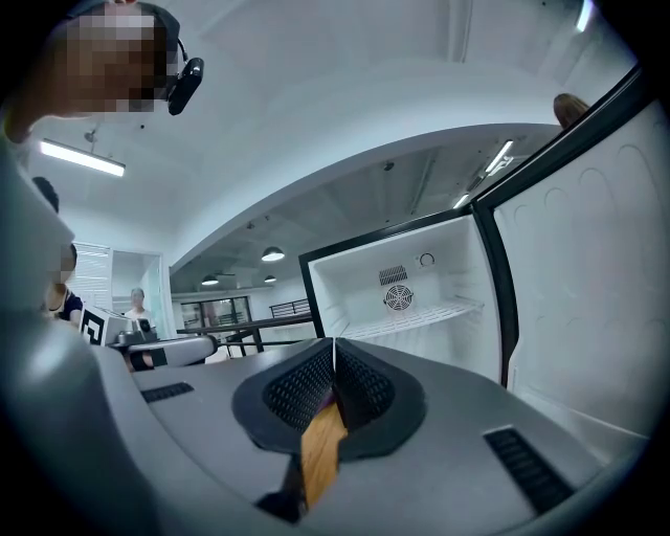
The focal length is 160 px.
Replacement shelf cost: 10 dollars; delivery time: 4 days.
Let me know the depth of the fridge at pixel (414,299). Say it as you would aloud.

Forty-seven centimetres.

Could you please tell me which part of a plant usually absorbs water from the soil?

The roots

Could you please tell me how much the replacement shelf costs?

The replacement shelf costs 10 dollars.

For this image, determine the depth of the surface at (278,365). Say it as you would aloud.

Seven centimetres.

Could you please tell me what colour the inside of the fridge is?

The inside of the fridge is white.

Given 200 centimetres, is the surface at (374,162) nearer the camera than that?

Yes.

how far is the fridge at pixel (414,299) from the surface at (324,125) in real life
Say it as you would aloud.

One hundred eighty-three centimetres.

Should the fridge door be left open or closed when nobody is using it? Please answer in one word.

Closed

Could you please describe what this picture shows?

A fisheye view from a grey gripper with black textured jaws shows an open, empty-looking fridge in a bright white room, with a few people on the left.

